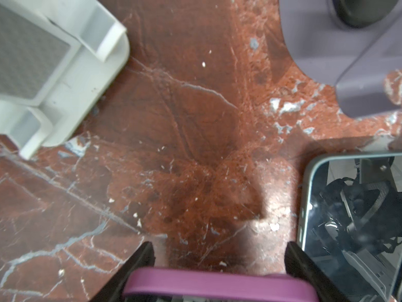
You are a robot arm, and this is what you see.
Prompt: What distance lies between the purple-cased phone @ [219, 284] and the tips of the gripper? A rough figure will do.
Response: About 0.04 m

